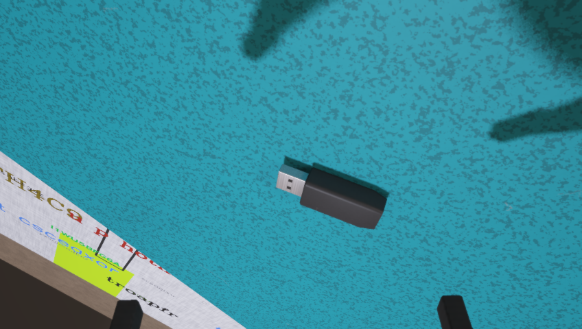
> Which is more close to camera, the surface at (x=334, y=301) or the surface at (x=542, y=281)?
surface at (x=542, y=281)
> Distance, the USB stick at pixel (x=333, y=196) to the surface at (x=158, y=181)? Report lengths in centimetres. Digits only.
10.9
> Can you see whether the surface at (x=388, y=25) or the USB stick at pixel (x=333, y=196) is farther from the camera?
USB stick at pixel (x=333, y=196)
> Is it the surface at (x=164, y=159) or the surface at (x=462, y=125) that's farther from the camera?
surface at (x=164, y=159)
